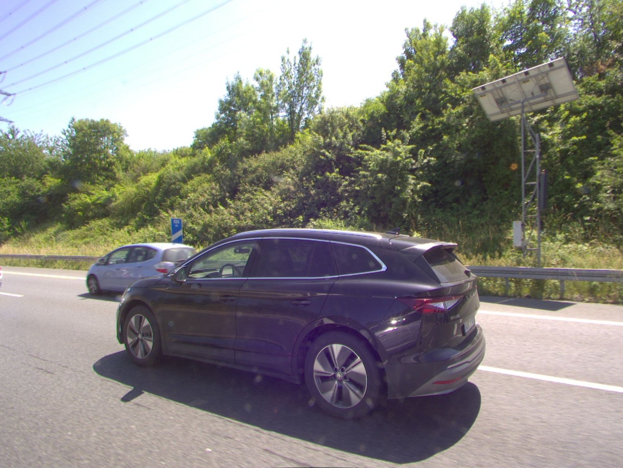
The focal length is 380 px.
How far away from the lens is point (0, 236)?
38.3 meters

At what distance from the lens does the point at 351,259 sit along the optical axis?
139 inches

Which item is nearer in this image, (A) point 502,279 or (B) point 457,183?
(A) point 502,279

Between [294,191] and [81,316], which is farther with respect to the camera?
[294,191]

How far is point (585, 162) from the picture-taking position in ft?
48.2

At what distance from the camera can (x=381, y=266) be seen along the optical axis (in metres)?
3.36

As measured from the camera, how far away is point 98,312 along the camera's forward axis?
8383mm

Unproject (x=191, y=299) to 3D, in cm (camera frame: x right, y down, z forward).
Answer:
(-133, 70, 424)

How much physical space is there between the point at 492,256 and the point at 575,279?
3.78 metres

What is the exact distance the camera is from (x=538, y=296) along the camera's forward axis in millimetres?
10335

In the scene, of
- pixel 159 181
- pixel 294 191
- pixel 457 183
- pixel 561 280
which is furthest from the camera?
pixel 159 181

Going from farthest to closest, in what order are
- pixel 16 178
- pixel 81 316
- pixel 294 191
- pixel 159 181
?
pixel 16 178 > pixel 159 181 > pixel 294 191 > pixel 81 316

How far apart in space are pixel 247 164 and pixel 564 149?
55.3ft

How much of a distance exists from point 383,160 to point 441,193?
3001 millimetres

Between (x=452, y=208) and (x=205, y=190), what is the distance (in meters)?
15.8

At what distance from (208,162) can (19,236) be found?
2407cm

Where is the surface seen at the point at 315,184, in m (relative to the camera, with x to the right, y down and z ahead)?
(0.21, -2.49, 19.91)

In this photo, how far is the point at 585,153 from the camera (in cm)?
1525

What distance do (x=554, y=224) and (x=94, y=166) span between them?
43.9 metres

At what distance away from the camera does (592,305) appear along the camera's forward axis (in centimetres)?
914

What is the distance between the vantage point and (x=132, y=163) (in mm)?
39813

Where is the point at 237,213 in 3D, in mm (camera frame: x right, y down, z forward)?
(-4139, -1115, 21466)

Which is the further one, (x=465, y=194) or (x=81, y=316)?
(x=465, y=194)
